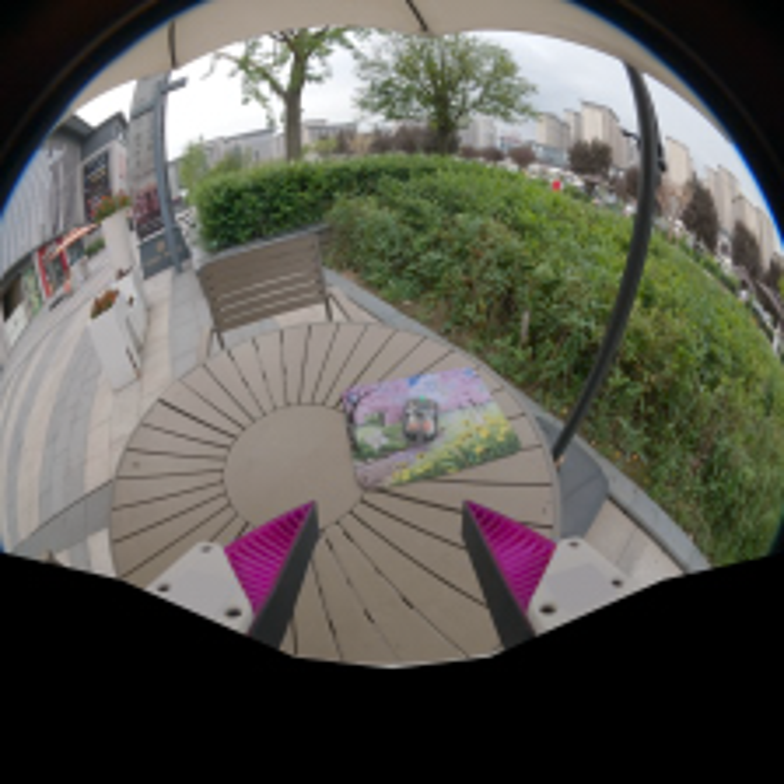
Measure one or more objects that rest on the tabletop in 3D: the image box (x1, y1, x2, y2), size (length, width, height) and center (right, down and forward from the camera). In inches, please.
1. colorful floral placemat: [343, 368, 522, 490]; [10.7, 8.4, 0.8]; [2.4, 1.7, 20.4] in

